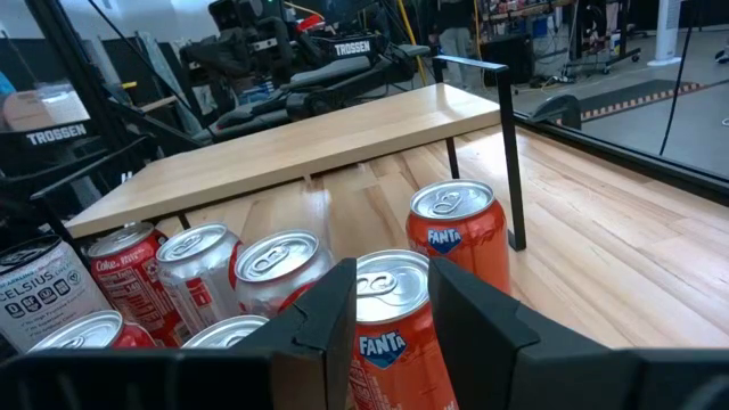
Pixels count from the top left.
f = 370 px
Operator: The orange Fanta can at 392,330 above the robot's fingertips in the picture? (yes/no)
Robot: No.
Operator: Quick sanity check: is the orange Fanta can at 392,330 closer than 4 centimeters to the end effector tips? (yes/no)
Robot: No.
